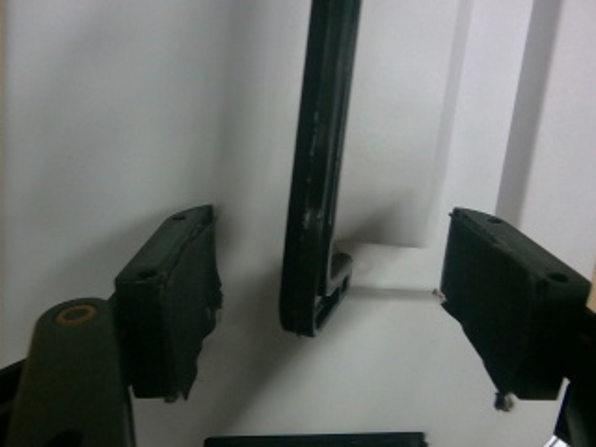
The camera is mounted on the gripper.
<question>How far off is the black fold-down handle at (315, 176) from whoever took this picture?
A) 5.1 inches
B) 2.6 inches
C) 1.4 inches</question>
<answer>B)</answer>
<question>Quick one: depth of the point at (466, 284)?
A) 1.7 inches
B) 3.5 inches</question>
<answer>B)</answer>
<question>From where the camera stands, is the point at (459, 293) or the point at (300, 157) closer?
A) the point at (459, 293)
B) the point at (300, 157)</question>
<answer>B)</answer>
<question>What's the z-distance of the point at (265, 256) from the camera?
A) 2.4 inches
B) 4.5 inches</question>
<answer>B)</answer>
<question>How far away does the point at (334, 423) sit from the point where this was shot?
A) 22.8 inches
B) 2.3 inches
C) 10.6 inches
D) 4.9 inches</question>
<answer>D)</answer>
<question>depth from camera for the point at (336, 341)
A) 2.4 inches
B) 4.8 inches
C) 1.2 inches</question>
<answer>B)</answer>
